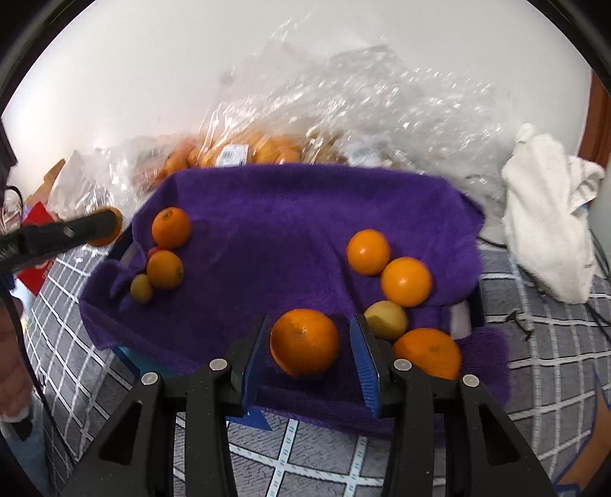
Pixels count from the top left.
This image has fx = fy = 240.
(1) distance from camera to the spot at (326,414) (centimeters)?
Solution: 9.2 centimeters.
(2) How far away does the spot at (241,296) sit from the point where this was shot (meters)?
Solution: 0.174 meters.
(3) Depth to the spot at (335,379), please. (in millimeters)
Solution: 128 millimeters.
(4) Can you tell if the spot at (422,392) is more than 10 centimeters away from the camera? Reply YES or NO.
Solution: NO.
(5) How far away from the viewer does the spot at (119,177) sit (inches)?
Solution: 10.6 inches.
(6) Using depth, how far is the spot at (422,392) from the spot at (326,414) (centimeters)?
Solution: 5.1 centimeters.
